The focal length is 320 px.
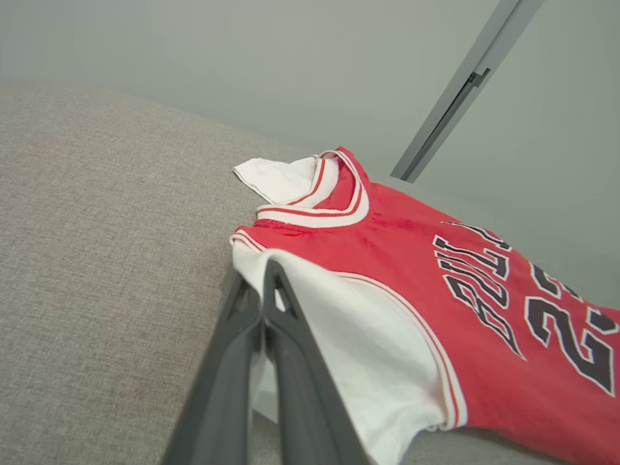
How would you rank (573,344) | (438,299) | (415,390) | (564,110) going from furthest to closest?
(564,110) > (573,344) > (438,299) > (415,390)

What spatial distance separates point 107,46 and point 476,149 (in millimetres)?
788

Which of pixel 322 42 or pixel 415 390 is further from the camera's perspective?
pixel 322 42

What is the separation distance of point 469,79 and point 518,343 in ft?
1.94

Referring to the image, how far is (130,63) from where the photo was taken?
1.937 feet

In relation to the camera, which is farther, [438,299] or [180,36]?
[180,36]

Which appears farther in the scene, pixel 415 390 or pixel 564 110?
pixel 564 110

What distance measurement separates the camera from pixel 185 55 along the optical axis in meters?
0.59

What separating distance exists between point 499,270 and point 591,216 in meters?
0.81

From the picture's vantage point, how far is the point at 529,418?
7.23 inches

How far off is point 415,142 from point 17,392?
2.469 ft

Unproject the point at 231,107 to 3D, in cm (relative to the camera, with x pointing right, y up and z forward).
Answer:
(-16.2, 25.9, 65.5)

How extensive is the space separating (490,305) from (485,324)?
23 mm

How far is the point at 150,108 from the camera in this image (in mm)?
357

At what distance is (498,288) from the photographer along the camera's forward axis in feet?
0.85

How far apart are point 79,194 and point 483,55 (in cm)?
70.8

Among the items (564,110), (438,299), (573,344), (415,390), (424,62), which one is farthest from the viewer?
(564,110)

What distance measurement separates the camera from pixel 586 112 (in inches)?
27.38

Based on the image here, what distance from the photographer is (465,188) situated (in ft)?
2.66

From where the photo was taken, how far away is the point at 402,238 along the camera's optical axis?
272mm

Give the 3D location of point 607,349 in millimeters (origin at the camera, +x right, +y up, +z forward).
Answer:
(230, -91, 259)

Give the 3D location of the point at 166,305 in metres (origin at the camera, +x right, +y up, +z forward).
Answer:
(-0.081, -0.041, 0.170)

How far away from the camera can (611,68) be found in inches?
25.33
